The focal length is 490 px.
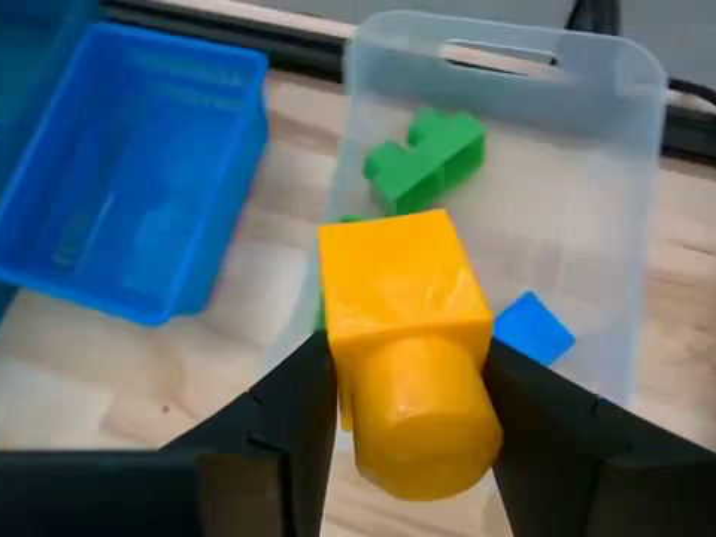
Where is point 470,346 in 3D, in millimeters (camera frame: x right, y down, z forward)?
(21, 15, 90)

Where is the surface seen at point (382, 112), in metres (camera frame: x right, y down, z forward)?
(0.015, -0.094, 0.292)

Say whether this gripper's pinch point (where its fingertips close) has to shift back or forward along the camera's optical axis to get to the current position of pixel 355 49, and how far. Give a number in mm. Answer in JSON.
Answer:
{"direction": "forward", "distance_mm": 121}

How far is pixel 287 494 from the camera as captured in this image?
6.2 centimetres

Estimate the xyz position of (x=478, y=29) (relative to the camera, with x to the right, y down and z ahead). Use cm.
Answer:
(5.7, -11.3, 22.8)

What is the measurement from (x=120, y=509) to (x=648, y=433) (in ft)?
0.203

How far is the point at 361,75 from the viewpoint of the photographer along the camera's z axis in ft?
0.807

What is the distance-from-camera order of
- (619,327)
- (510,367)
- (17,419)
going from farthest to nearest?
(17,419) > (619,327) > (510,367)

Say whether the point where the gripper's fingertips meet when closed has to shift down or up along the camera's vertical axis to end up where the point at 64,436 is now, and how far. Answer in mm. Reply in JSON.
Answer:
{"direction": "down", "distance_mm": 77}

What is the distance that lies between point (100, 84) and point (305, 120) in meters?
0.121

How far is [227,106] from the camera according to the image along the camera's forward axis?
30.4 cm

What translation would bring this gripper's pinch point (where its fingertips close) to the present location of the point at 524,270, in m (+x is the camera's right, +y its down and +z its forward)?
(0.081, -0.018, 0.158)

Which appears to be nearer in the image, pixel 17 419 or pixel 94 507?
pixel 94 507

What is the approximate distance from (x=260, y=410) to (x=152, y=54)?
10.95 inches

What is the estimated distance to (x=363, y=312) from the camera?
89mm

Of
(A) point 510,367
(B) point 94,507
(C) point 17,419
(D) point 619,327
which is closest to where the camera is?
(B) point 94,507

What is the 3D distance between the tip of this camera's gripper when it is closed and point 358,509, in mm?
175

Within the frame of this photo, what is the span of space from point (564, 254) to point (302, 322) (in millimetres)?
152

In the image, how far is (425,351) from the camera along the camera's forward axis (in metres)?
0.085

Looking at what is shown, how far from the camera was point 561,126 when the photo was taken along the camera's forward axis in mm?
269

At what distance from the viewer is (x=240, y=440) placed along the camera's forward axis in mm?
60

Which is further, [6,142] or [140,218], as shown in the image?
[140,218]

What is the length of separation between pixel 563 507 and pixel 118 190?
31.4 cm

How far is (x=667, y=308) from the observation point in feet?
0.841

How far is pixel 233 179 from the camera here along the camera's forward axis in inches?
10.37

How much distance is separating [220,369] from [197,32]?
0.717 feet

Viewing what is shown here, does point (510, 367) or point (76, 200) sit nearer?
point (510, 367)
